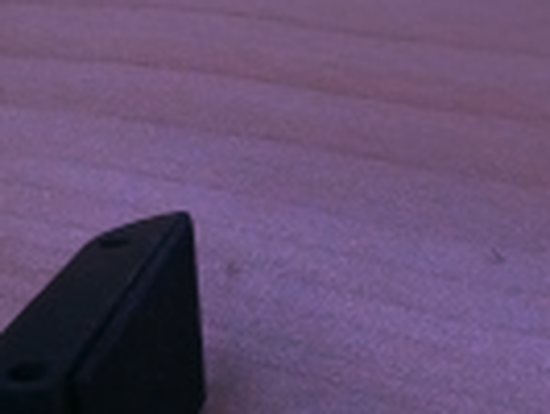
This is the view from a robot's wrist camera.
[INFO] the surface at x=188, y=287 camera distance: 9cm
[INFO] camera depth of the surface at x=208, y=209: 12cm
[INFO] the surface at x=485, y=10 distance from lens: 13cm
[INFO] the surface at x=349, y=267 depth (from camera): 11cm
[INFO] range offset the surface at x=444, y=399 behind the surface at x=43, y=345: 3cm
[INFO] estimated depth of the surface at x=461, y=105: 12cm
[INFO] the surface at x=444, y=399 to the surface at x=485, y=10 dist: 6cm
